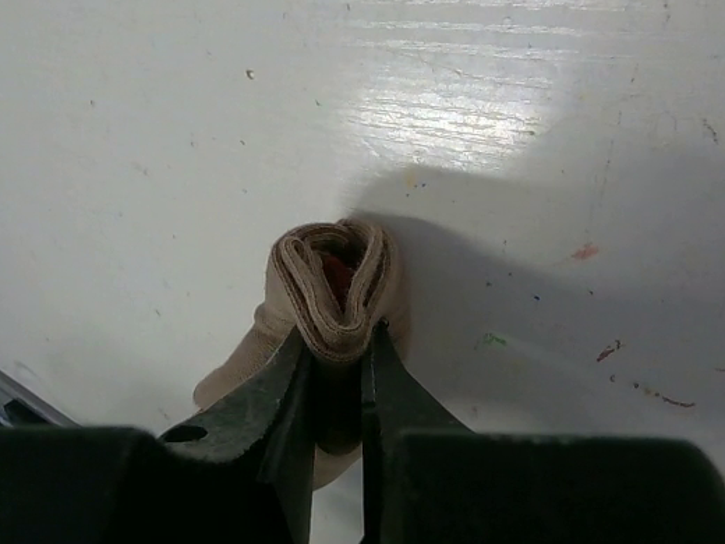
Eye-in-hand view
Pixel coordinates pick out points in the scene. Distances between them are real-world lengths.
spatial distance pixel (685,101) to pixel (375,402) ... 0.079 meters
depth reading for pixel (403,342) ... 0.162 meters
distant one of pixel (375,402), pixel (88,73) ... Pixel (88,73)
Euclidean pixel (658,131)–pixel (386,262) ... 0.070 meters
pixel (658,131) distance to camera ... 0.106 meters
distance camera to pixel (386,262) ... 0.147 meters
nearer item, pixel (685,101) vs pixel (260,424) ... Pixel (260,424)
